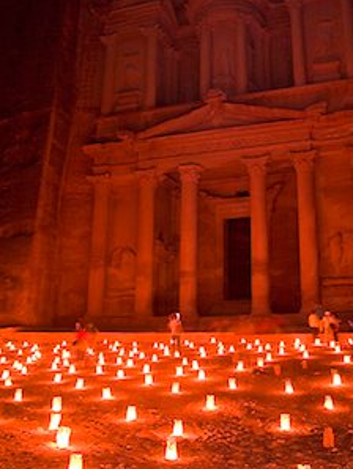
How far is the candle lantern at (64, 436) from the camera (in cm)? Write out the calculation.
Edges: (63, 426), (62, 449)
Real size ≈ 25.4 cm
Size in the image = √((63 - 62)² + (449 - 426)²) = 23 px
Focal length ≈ 520 px
Distance from the camera = focal length × real size / size in the image = 520 × 25.4 / 23 = 574.3 cm
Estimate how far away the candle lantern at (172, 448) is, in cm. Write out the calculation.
Edges: (171, 436), (171, 461)
Real size ≈ 26.4 cm
Size in the image = 461 - 436 = 25 px
Distance from the camera = focal length × real size / size in the image = 520 × 26.4 / 25 = 549.1 cm
